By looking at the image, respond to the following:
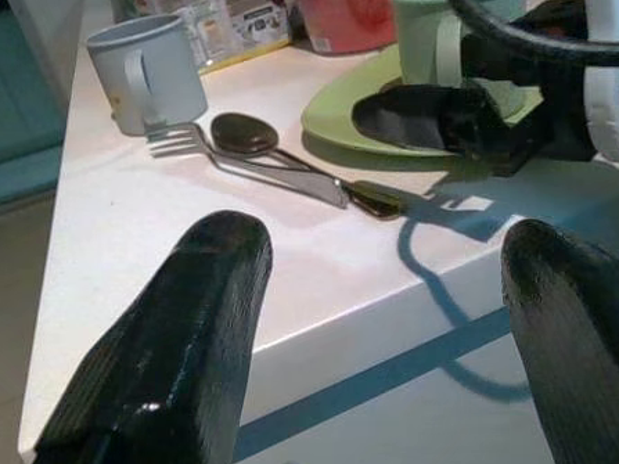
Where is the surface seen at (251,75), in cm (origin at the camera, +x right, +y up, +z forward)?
(-5.7, 15.4, 55.0)

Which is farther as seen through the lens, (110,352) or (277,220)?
(277,220)

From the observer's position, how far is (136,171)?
0.41 metres

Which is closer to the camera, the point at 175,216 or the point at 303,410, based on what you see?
the point at 303,410

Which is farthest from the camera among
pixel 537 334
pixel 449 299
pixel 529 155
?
pixel 449 299

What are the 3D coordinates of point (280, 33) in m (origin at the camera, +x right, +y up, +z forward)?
(-0.031, 0.214, 0.599)

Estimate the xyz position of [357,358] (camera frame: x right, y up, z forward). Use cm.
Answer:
(2.1, -5.4, 24.6)

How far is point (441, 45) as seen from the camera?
288mm

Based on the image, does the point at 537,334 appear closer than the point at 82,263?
Yes

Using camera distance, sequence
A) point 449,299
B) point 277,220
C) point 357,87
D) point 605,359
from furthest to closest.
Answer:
point 357,87
point 277,220
point 449,299
point 605,359

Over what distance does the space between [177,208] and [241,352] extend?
0.27 metres

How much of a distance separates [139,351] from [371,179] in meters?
0.26

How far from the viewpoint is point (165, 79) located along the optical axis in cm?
44.1

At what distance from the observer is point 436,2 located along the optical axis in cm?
29.4

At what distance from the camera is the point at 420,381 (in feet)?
0.91

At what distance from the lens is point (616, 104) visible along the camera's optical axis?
182mm

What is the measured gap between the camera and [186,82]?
0.46 metres

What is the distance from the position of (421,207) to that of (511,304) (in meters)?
0.19

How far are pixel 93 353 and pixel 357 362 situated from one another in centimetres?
18.8

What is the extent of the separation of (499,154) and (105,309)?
191 mm

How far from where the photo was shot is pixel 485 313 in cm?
25.9

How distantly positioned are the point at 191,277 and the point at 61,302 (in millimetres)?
238

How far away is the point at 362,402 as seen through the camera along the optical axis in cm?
26.9
